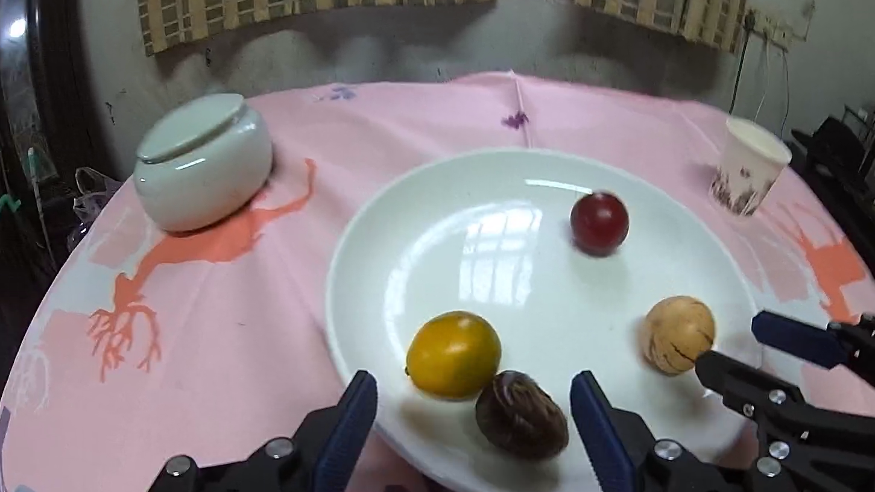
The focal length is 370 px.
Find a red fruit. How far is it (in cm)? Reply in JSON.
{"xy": [598, 222], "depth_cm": 22.4}
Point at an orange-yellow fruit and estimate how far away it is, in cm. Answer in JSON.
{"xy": [452, 354], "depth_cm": 15.5}
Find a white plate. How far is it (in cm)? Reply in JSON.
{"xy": [423, 234], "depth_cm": 23.9}
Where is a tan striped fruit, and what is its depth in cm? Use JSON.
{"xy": [678, 334], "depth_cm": 17.1}
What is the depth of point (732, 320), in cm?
18.7
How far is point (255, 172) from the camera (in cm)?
26.4
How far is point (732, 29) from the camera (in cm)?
56.2
